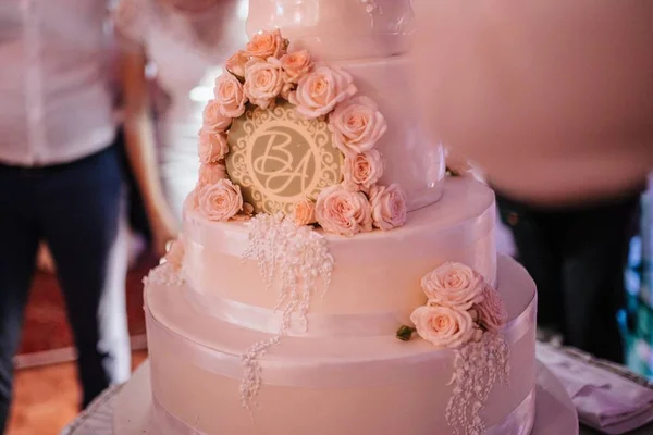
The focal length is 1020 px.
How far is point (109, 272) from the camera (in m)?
1.526
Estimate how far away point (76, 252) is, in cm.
147.7
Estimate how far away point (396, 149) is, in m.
1.025
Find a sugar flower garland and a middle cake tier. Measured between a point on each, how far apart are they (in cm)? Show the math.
Sugar flower garland: at (310, 103), depth ≈ 98.8 cm
Middle cake tier: at (357, 259), depth ≈ 99.0 cm
Offset across the image ≈ 15.7 cm
Depth offset = 99.0 − 98.8 = 0.2 cm
Straight-line distance = √(offset across the image² + depth offset²) = √(15.7² + 0.2²) = 15.7 cm
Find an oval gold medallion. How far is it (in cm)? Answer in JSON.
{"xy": [281, 158], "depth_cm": 102.2}
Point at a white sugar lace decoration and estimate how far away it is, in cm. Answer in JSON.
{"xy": [288, 277], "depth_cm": 99.8}
